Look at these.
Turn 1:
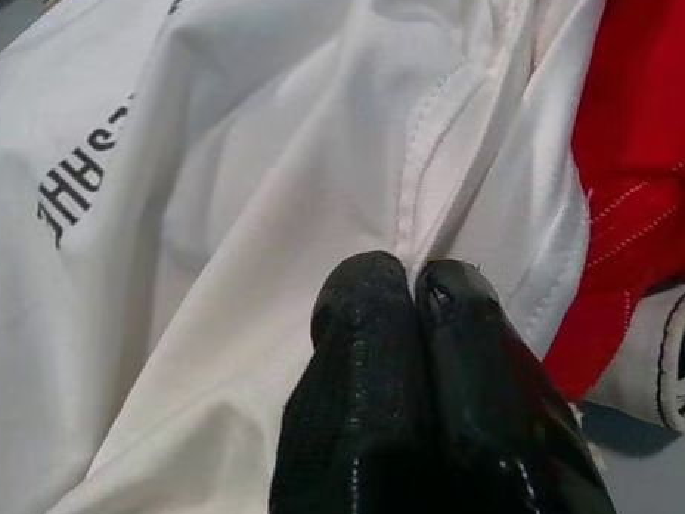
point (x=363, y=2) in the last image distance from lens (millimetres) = 131
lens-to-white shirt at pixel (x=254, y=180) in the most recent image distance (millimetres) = 132
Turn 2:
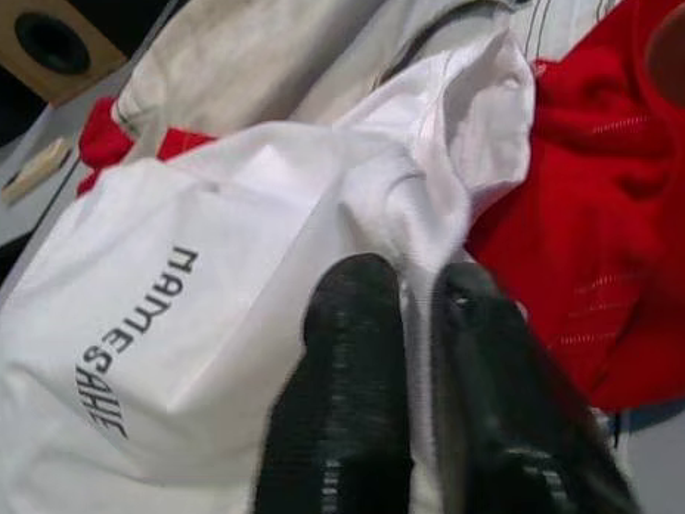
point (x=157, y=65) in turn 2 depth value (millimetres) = 451
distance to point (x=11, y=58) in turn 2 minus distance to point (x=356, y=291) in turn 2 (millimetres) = 751
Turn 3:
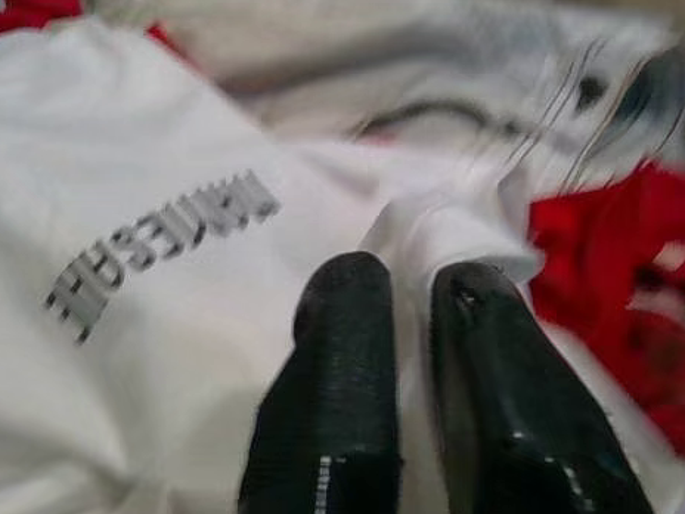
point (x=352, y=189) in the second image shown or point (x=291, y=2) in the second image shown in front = point (x=352, y=189) in the second image shown
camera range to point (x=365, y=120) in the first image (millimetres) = 123
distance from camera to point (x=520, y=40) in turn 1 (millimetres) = 126
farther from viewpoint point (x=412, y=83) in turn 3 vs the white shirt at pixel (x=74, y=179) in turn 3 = point (x=412, y=83) in turn 3
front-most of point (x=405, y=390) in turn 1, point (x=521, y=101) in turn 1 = point (x=405, y=390) in turn 1
